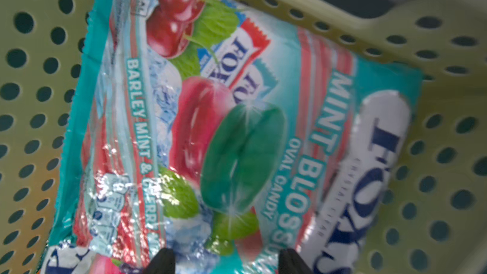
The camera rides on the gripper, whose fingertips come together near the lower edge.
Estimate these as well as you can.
Identify whether the end effector should move up or down in the wrist image to point at the pale yellow-green basket @ (436, 236).
Go up.
Camera view: the pale yellow-green basket @ (436, 236) left or right of the gripper?
Right, I think.
